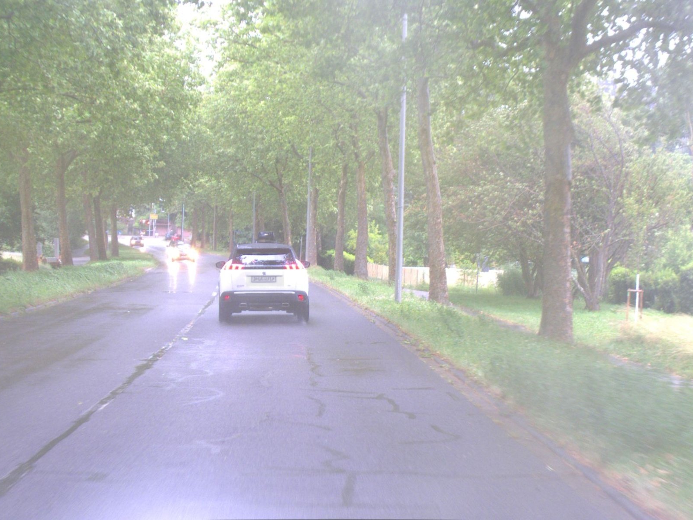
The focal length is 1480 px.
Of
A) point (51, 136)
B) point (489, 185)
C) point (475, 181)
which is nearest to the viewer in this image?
point (51, 136)

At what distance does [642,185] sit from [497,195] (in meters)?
7.84

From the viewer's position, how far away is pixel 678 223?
217 ft

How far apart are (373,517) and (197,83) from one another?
171 ft

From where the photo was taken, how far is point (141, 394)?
51.0 feet

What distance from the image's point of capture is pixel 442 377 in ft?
59.4

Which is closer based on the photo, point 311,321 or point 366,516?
point 366,516

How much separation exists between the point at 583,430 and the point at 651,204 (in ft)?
155

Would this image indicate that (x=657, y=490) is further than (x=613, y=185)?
No

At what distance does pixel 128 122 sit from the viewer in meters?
51.6

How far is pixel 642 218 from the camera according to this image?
57642mm

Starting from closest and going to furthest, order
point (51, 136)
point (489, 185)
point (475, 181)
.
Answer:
point (51, 136) → point (489, 185) → point (475, 181)

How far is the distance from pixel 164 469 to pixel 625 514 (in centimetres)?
333

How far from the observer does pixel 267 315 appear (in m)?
28.2

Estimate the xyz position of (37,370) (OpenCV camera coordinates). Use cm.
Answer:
(-377, 135, 1809)

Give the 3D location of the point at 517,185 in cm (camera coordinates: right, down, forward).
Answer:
(721, -313, 6262)

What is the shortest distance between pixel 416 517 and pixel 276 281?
19.2m

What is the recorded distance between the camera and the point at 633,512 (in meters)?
8.81

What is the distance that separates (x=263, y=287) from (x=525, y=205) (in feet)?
117

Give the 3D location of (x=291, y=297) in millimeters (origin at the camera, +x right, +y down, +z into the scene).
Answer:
(-1030, 703, 27761)

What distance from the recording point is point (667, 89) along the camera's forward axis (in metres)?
27.9

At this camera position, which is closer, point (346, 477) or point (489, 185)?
point (346, 477)

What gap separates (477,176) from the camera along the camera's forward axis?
6460cm
